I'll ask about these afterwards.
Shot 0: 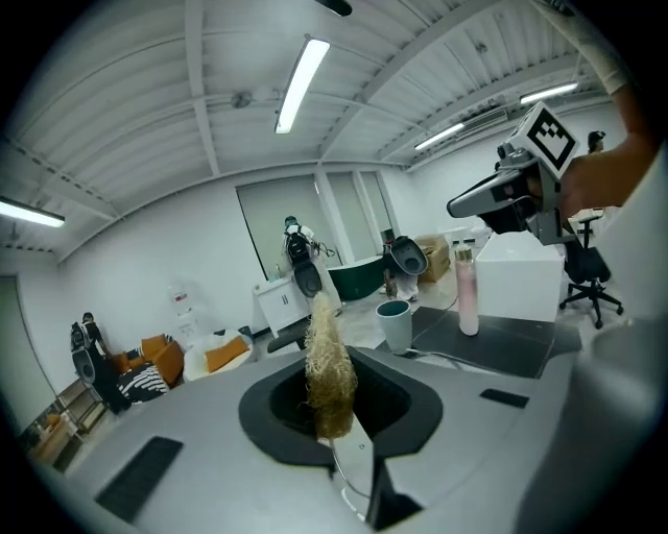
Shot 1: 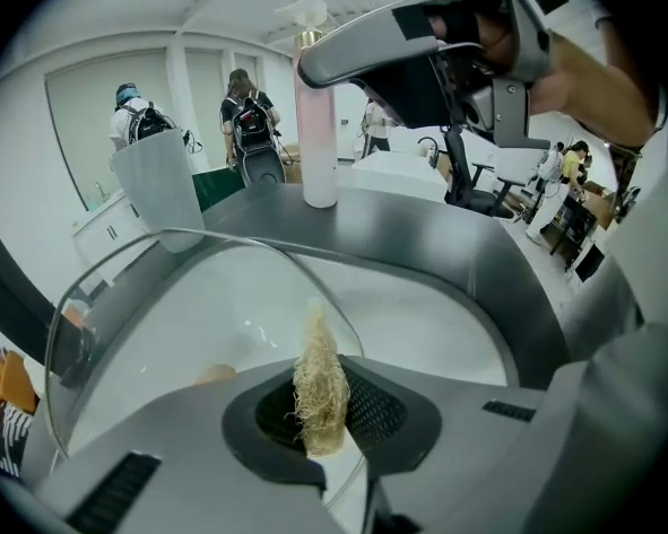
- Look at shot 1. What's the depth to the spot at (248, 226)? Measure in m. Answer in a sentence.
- The estimated depth of the spot at (248, 226) from the camera is 0.19 m.
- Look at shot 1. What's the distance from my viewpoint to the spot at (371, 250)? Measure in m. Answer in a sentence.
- Looking through the camera, the spot at (371, 250) is about 0.16 m away.
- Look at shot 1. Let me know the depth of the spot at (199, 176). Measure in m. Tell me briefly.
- The depth at the spot at (199, 176) is 1.49 m.
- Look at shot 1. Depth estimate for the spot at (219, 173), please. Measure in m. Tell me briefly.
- The spot at (219, 173) is at a depth of 1.69 m.
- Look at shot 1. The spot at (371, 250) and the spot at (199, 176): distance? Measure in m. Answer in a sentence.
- Measured point to point, the spot at (371, 250) and the spot at (199, 176) are 2.28 m apart.
